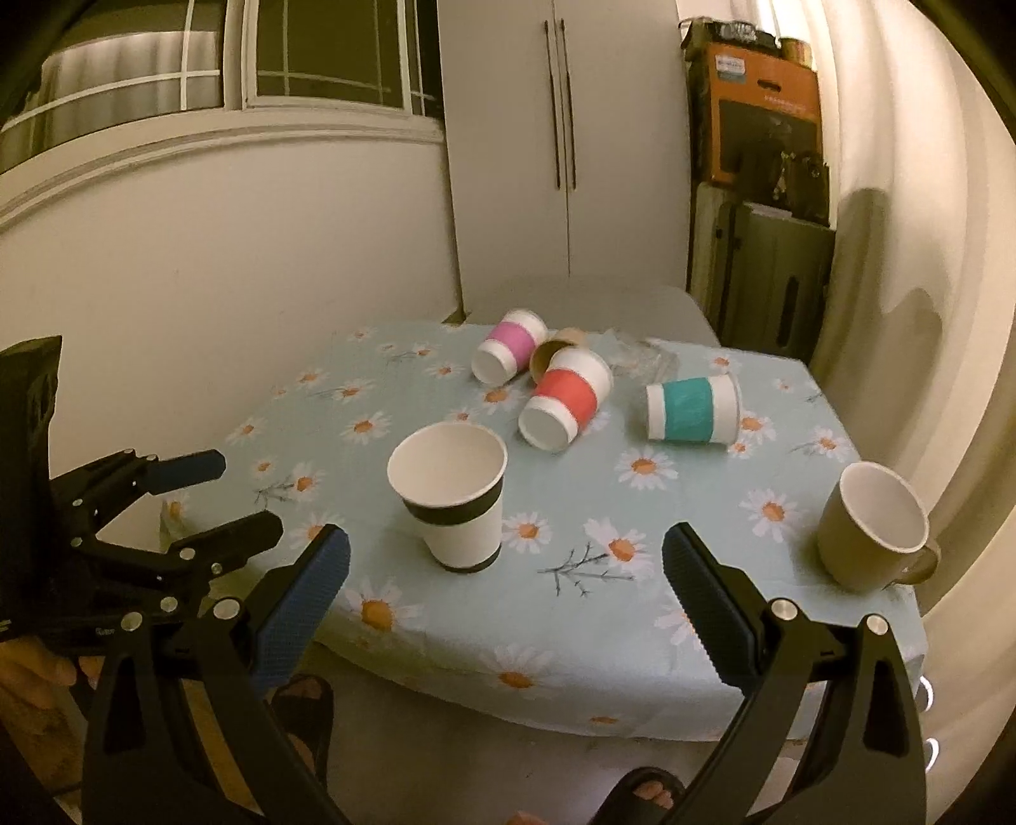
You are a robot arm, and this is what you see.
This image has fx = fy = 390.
Q1. If the teal-banded cup @ (693, 408) and the black-and-white paper cup @ (446, 471) got mixed up and traded places, where would the black-and-white paper cup @ (446, 471) sit relative to the teal-banded cup @ (693, 408) afterward, right or left?
a: right b: left
A1. a

Q2. Shove the black-and-white paper cup @ (446, 471) away from the teal-banded cup @ (693, 408): does it go left or right in this picture?
a: left b: right
A2. a

Q3. If pixel size alone were used to judge real size, would that method underestimate or overestimate the brown cup @ (569, 336) relative to the black-and-white paper cup @ (446, 471)?
a: underestimate b: overestimate
A3. a

